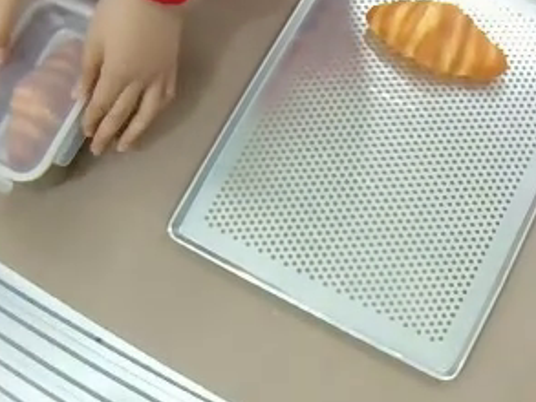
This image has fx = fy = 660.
Distance from the tray croissant at (x=434, y=41) to the container at (x=21, y=112) in cm?
roughly 42.9 centimetres
How long is the tray croissant at its longest point in cm?
roughly 13.4 centimetres
How far is the container from where the picture was taken in cm?
roughly 63.8 centimetres
